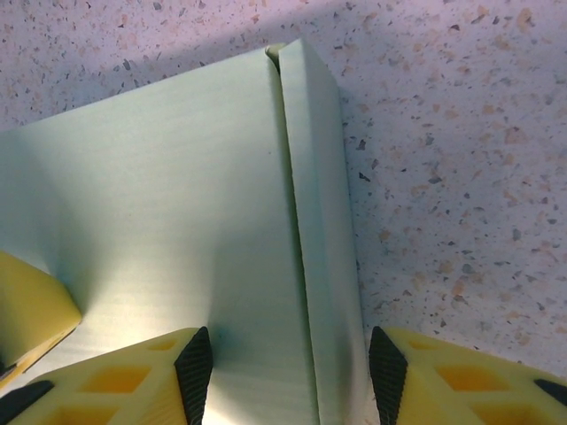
**Question:** Still short of the box at pixel (182, 199) after the jaws advance 0.007 m straight ahead? Answer yes or no.
**Answer:** Yes.

**Question:** How far to the left or right of where the gripper is pointing is the box at pixel (182, 199) (m)? Roughly is fine. Tell me briefly.
**Answer:** 0.03 m left, more or less.

